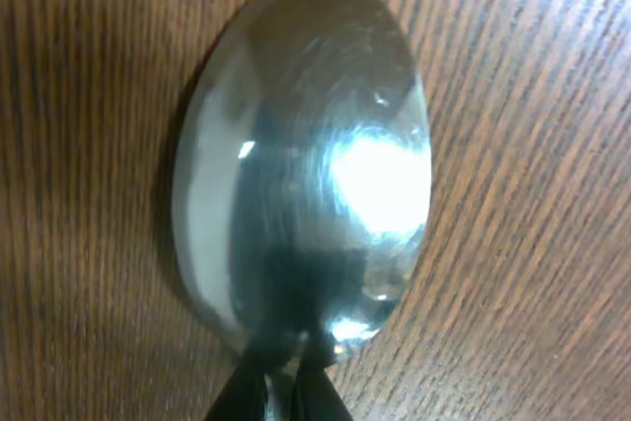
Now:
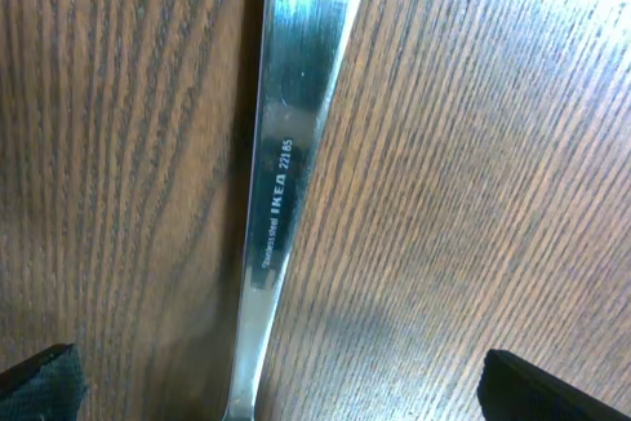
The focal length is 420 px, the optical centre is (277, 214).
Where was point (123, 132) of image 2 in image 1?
out of view
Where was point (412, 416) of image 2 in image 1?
out of view
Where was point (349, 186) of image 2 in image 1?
[12, 248]
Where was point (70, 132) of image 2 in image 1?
out of view
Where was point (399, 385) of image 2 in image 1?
out of view
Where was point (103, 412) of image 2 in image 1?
out of view
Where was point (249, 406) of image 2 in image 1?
out of view
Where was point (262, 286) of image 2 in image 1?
out of view
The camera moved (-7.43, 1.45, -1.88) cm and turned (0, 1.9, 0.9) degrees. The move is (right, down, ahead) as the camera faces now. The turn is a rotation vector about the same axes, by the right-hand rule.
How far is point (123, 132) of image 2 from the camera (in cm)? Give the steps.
Match in image 1: out of view, so can't triangulate
Depth by eye ~ 9.6 cm
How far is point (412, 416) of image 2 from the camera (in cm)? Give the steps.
Match in image 1: out of view, so can't triangulate
Depth by eye ~ 13.5 cm
